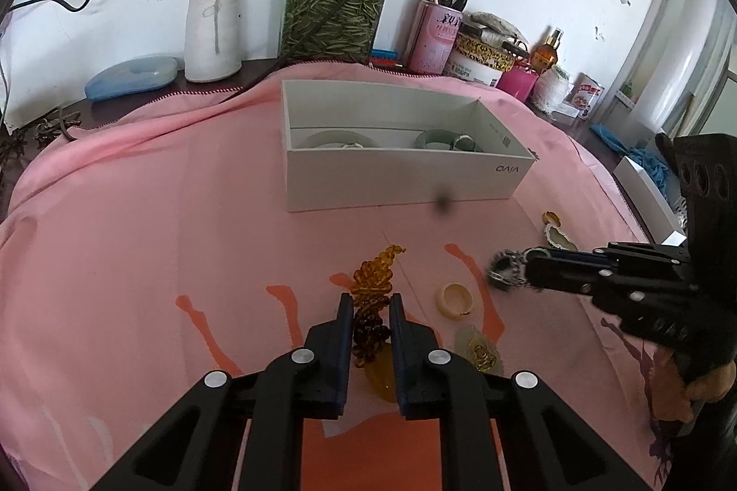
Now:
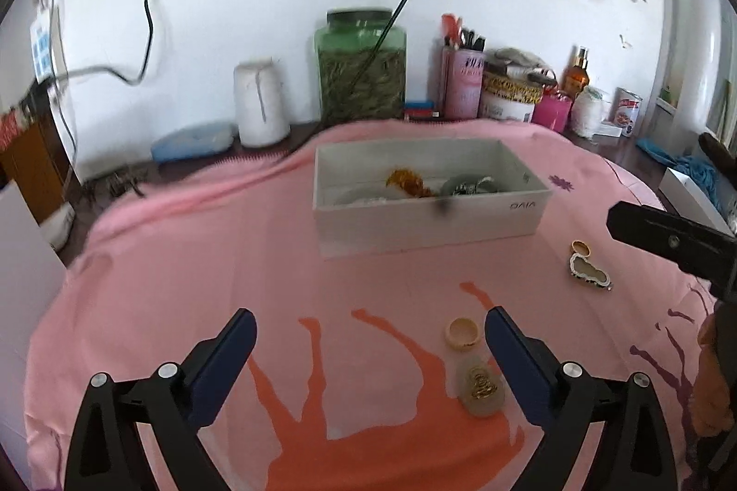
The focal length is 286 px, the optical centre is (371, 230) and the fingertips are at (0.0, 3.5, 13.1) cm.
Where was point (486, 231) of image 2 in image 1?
[468, 191]
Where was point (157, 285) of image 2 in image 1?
[86, 250]
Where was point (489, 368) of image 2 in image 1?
[485, 339]
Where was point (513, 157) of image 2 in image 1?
[492, 119]
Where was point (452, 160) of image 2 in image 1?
[429, 113]
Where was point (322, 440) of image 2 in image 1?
[320, 437]
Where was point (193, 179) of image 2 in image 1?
[130, 117]
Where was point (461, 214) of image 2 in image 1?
[446, 170]
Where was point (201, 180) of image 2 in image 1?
[139, 118]
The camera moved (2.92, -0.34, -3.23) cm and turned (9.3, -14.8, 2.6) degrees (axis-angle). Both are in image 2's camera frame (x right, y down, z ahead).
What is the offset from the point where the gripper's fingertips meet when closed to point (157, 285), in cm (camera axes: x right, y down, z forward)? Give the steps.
In image 1: (86, 250)
Lens distortion: too large to triangulate
Estimated depth ≈ 18.3 cm
Right of the camera ≈ -17.6 cm
Down from the camera ≈ 4.5 cm
Offset = (right, down, depth) - fingertips = (-17.6, 4.5, 18.3) - (0.0, 3.5, 13.1) = (-17.6, 1.0, 5.2) cm
Between the fingers? no
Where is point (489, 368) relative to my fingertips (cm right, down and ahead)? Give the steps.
In image 1: (485, 339)
Lens distortion: significant, but it mostly cancels in the depth
Corrected for the turn = (485, 339) rotated by (-9.3, 14.8, -2.6) degrees = (607, 412)
Shift in x = 607 - 489 = 118 px
Pixels from centre = 607 - 371 = 236 px
Depth = (focal length * move right - pixels from centre * move ahead) / shift = (286 * 2.92 - 236 * (-3.23)) / 118 = (835.12 - (-762.28)) / 118 = 1597.4 / 118 = 13.5 cm
Right of the camera ≈ 6.6 cm
Down from the camera ≈ 7.6 cm
Offset = (right, down, depth) - fingertips = (6.6, 7.6, 13.5) - (0.0, 3.5, 13.1) = (6.6, 4.1, 0.4) cm
Between the fingers? no
